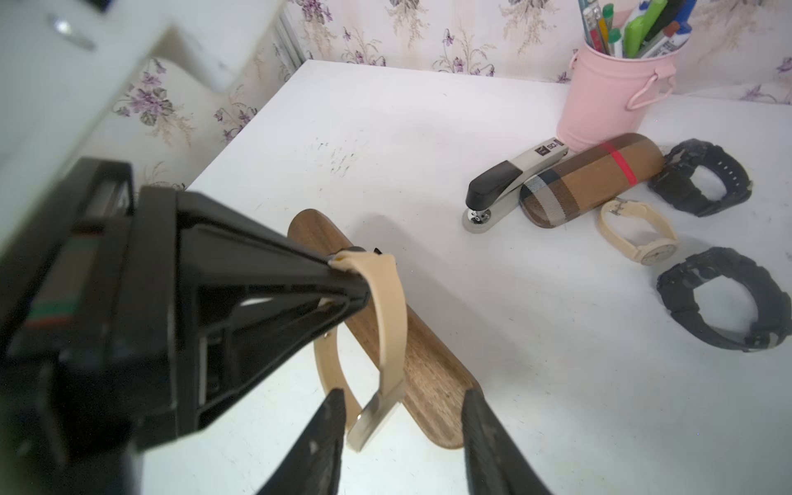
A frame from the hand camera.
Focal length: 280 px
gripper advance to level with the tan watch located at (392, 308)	2 cm
